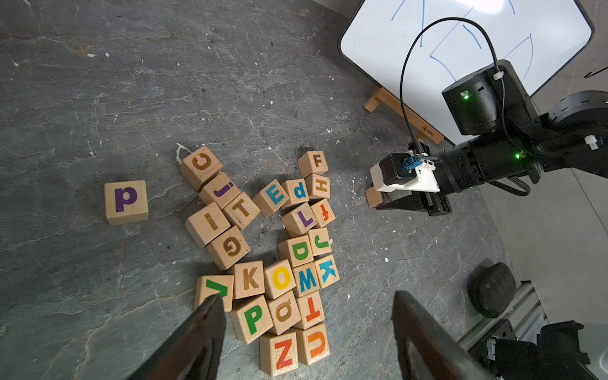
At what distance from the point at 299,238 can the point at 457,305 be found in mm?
364

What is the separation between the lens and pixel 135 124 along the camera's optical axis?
0.854ft

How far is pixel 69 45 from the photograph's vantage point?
0.250 meters

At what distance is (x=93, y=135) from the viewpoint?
23.9 cm

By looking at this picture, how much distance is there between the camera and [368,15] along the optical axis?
387 mm

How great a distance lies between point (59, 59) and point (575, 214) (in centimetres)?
96.6

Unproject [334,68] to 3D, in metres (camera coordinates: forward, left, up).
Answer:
(0.487, -0.065, 0.240)

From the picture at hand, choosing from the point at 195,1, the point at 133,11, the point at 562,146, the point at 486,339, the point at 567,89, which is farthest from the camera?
the point at 567,89

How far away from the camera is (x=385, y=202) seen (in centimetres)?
39.3

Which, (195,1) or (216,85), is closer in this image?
(216,85)

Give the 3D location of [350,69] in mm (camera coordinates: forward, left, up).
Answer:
(520, -106, 255)

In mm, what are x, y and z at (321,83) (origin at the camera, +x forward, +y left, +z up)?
(448, -33, 193)

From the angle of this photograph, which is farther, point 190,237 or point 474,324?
point 474,324

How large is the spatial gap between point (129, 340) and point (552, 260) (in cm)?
86.6

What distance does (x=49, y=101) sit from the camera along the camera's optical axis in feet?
0.747

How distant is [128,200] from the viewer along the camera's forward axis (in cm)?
21.4

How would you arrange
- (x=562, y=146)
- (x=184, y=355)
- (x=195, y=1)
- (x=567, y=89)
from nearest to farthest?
(x=184, y=355), (x=562, y=146), (x=195, y=1), (x=567, y=89)

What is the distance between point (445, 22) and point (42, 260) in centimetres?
59.9

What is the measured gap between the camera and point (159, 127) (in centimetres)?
27.2

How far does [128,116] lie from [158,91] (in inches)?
1.83

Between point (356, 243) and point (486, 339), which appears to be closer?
point (356, 243)

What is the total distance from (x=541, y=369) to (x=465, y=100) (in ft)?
1.297

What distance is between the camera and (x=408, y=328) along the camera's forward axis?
0.256 feet
